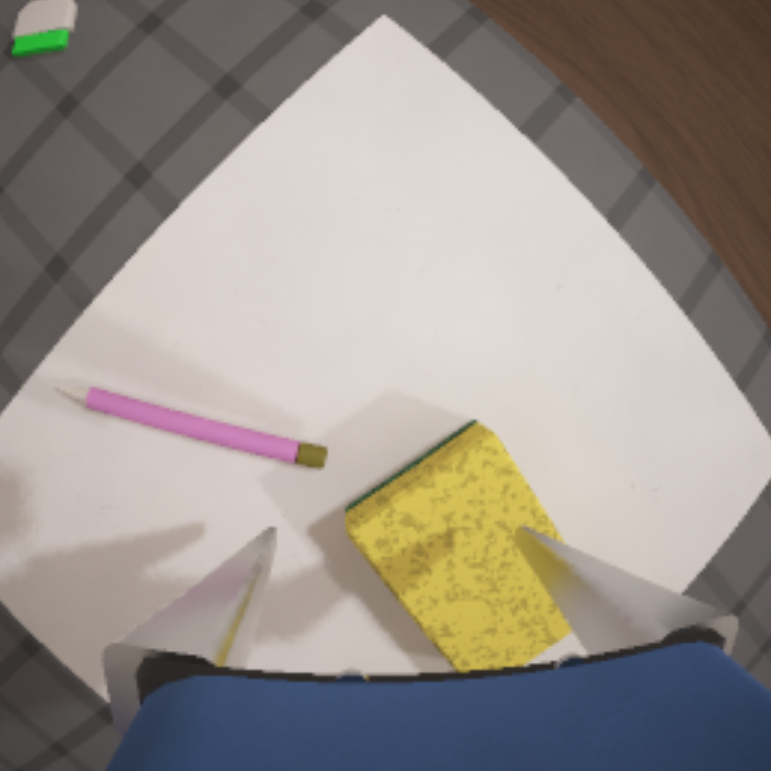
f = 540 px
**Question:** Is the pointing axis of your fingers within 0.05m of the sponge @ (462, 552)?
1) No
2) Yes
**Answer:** 2) Yes

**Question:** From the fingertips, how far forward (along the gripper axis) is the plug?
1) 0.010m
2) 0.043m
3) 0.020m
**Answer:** 2) 0.043m

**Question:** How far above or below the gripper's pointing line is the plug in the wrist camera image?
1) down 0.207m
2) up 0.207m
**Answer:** 2) up 0.207m

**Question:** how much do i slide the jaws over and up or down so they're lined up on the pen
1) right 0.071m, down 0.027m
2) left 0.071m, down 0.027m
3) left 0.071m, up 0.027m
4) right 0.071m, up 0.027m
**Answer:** 3) left 0.071m, up 0.027m

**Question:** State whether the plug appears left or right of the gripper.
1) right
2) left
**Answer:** 2) left

